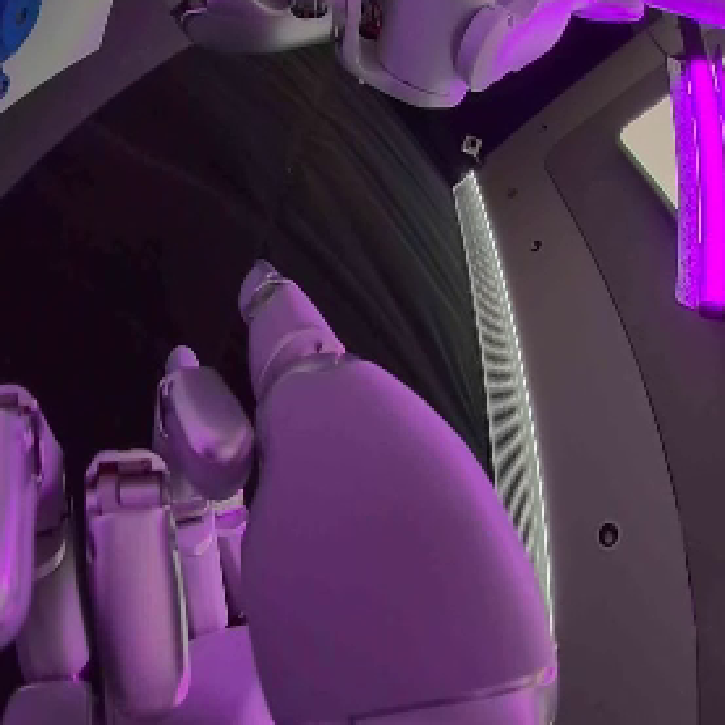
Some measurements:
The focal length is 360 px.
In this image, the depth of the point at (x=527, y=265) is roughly 6.9 ft.
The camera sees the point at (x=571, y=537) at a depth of 4.2 ft.
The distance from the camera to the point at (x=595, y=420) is 4.7 ft.
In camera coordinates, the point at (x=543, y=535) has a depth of 4.4 ft.
